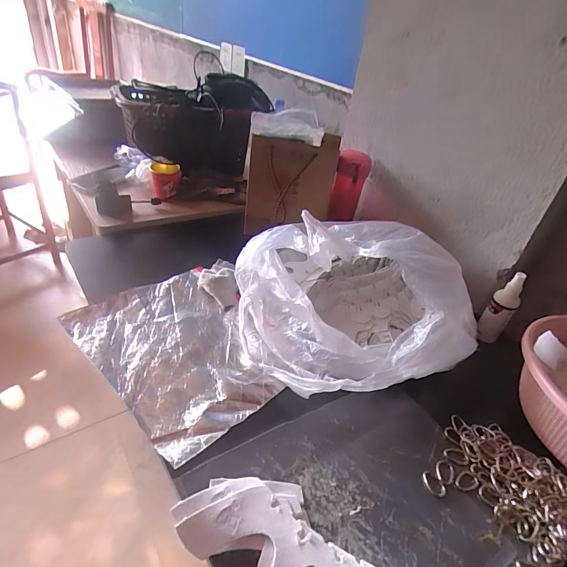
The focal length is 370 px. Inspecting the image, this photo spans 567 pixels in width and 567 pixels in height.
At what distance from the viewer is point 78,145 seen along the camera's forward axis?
3.546 feet

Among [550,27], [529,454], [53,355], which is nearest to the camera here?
[529,454]

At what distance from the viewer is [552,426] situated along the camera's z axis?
1.556 ft

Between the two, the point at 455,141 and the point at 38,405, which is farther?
the point at 38,405

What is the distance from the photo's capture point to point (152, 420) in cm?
43.9

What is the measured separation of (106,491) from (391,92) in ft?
4.112

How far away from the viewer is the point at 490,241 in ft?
2.183

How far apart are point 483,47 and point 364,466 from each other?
0.665 metres

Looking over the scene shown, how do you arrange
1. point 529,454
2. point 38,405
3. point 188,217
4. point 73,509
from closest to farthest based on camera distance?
point 529,454 → point 188,217 → point 73,509 → point 38,405

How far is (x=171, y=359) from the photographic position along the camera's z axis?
520 mm

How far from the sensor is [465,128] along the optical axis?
668mm

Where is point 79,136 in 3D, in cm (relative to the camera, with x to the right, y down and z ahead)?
(-58.8, -42.5, 109.6)

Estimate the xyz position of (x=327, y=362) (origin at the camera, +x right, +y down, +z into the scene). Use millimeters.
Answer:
(61, 108, 509)

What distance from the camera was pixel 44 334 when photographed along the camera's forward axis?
151.6 centimetres

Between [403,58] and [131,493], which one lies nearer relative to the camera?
[403,58]

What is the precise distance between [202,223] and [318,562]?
0.700 m

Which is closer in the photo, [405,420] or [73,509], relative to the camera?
[405,420]

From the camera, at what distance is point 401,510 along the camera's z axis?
15.45 inches

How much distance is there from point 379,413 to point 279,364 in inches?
5.93

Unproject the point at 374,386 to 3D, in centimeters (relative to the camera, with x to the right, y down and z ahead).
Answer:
(11.5, 13.0, 46.7)

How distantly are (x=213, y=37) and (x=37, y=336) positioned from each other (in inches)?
51.86

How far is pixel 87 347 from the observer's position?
1.680 feet

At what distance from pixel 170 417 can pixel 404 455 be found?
0.285 metres
